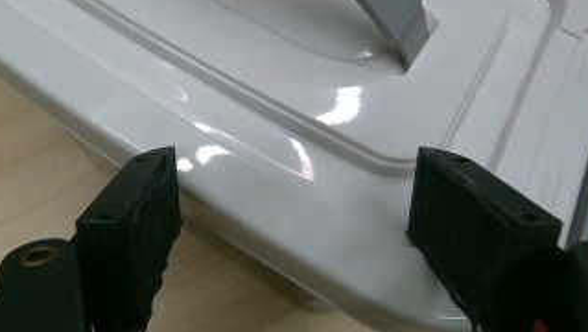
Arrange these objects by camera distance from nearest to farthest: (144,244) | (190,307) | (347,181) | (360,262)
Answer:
(144,244) < (360,262) < (347,181) < (190,307)

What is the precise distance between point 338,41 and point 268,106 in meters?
0.05

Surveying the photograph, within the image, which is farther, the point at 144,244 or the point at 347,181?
the point at 347,181

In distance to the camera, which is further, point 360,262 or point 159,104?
point 159,104

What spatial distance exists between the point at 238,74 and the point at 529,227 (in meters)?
0.11

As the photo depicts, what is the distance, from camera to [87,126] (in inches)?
4.76

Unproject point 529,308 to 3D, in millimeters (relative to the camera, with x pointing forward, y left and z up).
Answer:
(76, -43, -26)

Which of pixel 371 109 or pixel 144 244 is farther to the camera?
pixel 371 109

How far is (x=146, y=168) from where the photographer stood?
0.276ft

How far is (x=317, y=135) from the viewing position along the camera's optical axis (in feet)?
0.46

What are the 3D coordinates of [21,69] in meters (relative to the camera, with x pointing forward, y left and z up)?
(0.132, 0.096, 0.034)

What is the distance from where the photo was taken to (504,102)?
0.549 ft

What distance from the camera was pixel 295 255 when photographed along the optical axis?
0.10m

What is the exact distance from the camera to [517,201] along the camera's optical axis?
3.03 inches

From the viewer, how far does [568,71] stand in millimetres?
174

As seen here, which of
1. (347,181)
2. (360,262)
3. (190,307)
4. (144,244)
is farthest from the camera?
(190,307)

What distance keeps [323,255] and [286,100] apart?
0.07m

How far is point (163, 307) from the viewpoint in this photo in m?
0.21

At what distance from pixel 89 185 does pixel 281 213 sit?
0.588 feet

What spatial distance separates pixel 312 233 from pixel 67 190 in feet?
0.64

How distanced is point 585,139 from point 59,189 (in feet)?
0.85

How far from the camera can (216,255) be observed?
0.746 feet

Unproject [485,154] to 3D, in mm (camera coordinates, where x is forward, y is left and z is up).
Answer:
(145, -67, 4)
